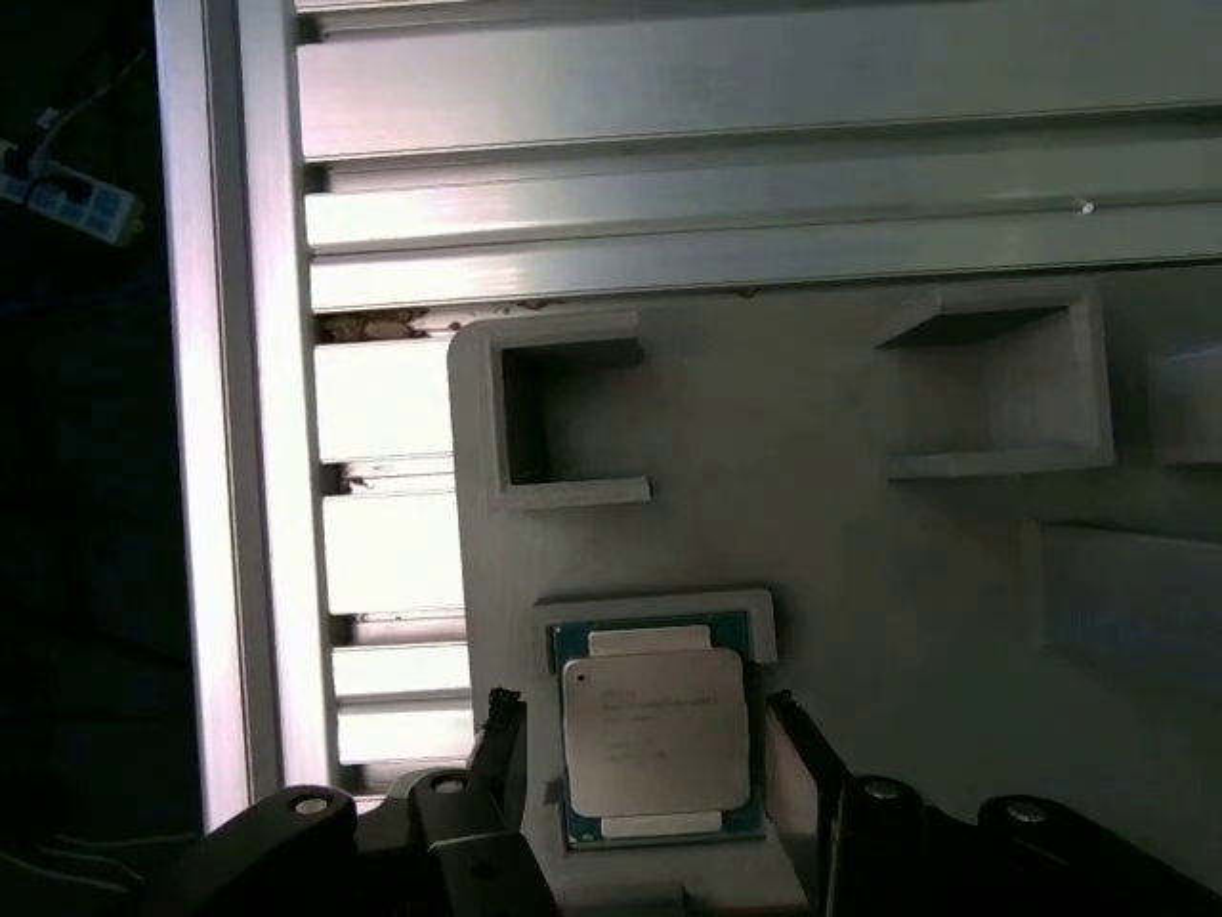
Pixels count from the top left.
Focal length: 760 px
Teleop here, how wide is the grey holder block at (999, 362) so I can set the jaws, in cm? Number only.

4.7

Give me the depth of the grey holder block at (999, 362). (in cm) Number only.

18.1

